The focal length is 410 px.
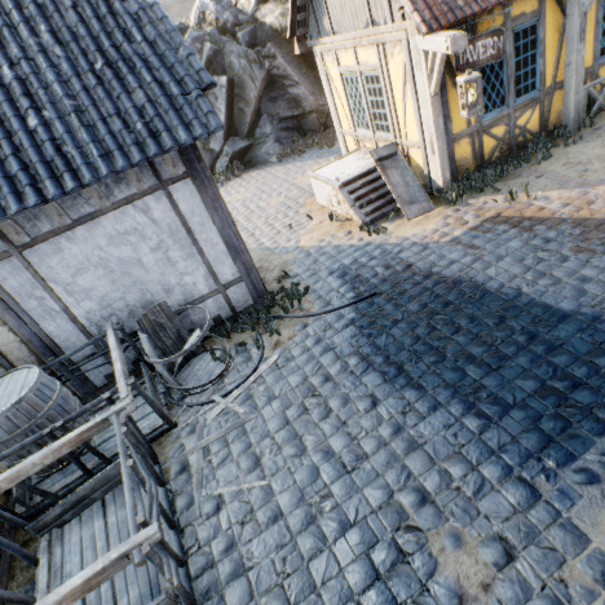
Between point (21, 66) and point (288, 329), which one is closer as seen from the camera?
point (21, 66)

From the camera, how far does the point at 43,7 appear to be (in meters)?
5.11

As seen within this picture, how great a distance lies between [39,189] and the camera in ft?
15.4

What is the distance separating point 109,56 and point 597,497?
22.0 ft

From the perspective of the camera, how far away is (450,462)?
3.87 m

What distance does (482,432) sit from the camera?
3984 millimetres

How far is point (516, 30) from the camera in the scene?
739 centimetres

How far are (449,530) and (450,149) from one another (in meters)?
6.82

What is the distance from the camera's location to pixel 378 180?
28.8 feet

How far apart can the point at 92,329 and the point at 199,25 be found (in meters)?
13.3

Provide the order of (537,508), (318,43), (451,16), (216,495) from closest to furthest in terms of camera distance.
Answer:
1. (537,508)
2. (216,495)
3. (451,16)
4. (318,43)

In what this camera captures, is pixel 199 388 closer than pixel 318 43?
Yes

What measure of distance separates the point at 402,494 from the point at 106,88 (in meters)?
5.43

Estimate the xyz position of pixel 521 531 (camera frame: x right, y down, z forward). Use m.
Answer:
(1.79, 1.87, 3.19)

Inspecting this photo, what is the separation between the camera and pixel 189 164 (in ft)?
19.4

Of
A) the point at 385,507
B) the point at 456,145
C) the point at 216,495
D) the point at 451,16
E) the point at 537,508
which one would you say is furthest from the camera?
the point at 456,145

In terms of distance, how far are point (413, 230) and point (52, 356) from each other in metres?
6.17

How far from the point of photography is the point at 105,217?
19.1 ft

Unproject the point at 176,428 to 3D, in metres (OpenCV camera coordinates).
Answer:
(-1.63, 1.67, 5.60)

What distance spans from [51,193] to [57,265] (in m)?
1.46

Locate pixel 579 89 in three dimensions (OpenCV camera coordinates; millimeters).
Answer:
(5766, -4406, 8142)

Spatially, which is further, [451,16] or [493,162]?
[493,162]

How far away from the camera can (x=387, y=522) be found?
3647 millimetres
